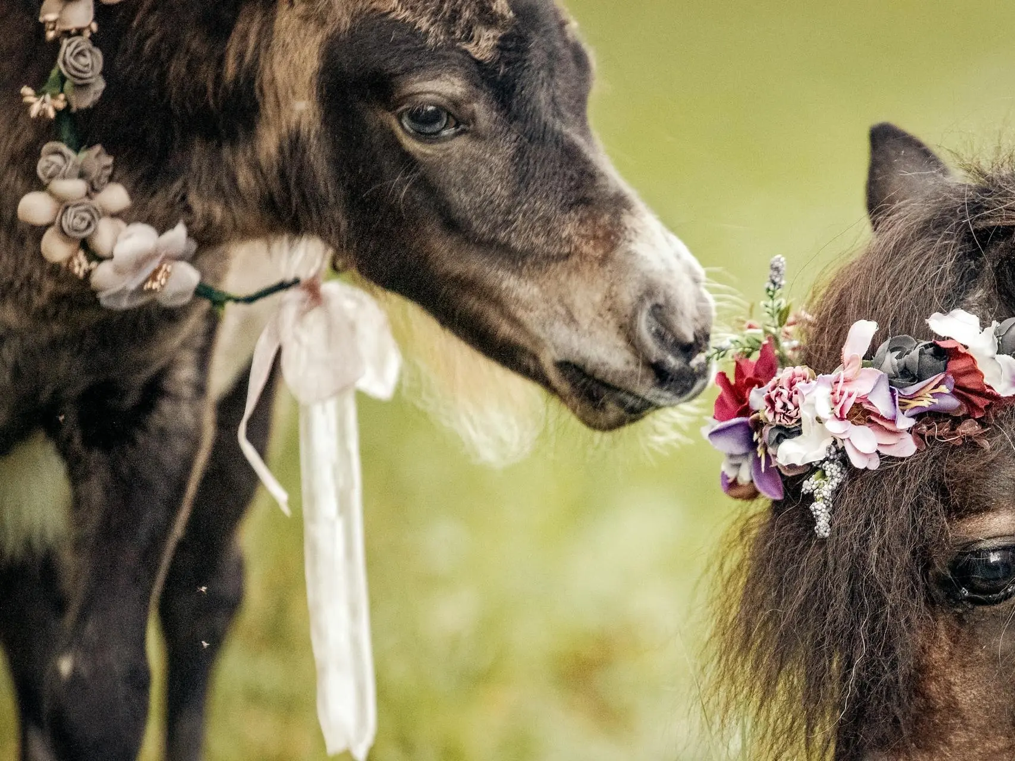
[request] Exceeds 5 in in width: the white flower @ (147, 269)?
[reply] Nope.
